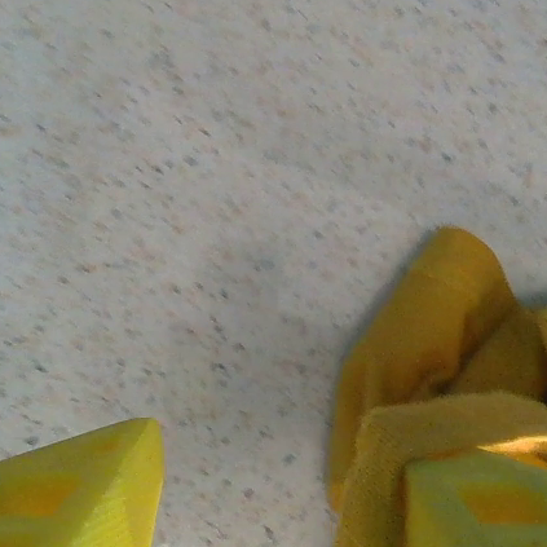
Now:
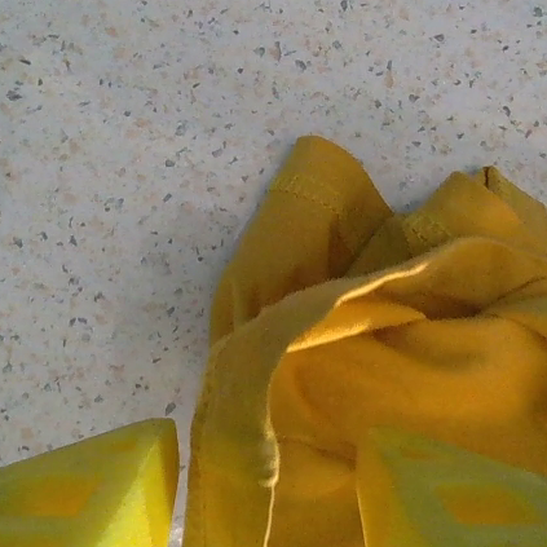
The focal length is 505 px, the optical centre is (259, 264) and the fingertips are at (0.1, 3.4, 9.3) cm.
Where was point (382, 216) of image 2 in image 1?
[509, 306]
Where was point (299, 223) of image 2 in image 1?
[436, 306]
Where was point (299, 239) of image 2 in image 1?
[435, 322]
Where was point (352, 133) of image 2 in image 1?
[488, 226]
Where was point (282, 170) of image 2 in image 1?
[421, 253]
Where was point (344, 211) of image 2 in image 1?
[479, 300]
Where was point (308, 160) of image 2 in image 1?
[449, 249]
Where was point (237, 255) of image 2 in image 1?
[372, 328]
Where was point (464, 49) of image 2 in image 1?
out of view
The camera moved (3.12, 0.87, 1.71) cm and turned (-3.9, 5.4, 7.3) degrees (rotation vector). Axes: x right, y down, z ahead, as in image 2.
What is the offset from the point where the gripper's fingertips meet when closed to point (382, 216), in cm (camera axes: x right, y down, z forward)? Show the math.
In image 1: (509, 306)
Lens distortion: small
With the camera's turn undone = (509, 306) rotated by (3.9, -5.4, -7.3) degrees = (453, 243)
Disparity in x = 453 − 382 = 71 px
Pixels from centre = 453 − 259 = 194 px
Depth = (focal length × move right − pixels from centre × move ahead) / disparity = (505 × 3.12 − 194 × 1.71) / 71 = (1575.6 − 331.74) / 71 = 1243.86 / 71 = 17.5 cm
Right of the camera = (x − centre x) × depth / focal length = (382 − 259) × 17.5 / 505 = 4.3 cm
Down from the camera = (y − centre y) × depth / focal length = (216 − 264) × 17.5 / 505 = -1.7 cm
From the fingertips = (right, down, depth) − fingertips = (4.3, -1.7, 17.5) − (0.1, 3.4, 9.3) = (4.2, -5.1, 8.2) cm
If I closed now, would that point be between the fingertips? no
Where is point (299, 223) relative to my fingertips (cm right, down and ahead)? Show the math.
In image 1: (436, 306)
Lens distortion: small
With the camera's turn undone = (436, 306) rotated by (3.9, -5.4, -7.3) degrees = (386, 252)
Disparity in x = 386 − 299 = 87 px
Pixels from centre = 386 − 259 = 127 px
Depth = (focal length × move right − pixels from centre × move ahead) / disparity = (505 × 3.12 − 127 × 1.71) / 87 = (1575.6 − 217.17) / 87 = 1358.43 / 87 = 15.6 cm
Right of the camera = (x − centre x) × depth / focal length = (299 − 259) × 15.6 / 505 = 1.2 cm
Down from the camera = (y − centre y) × depth / focal length = (223 − 264) × 15.6 / 505 = -1.3 cm
From the fingertips = (right, down, depth) − fingertips = (1.2, -1.3, 15.6) − (0.1, 3.4, 9.3) = (1.1, -4.7, 6.3) cm
If I closed now, would that point be between the fingertips? no
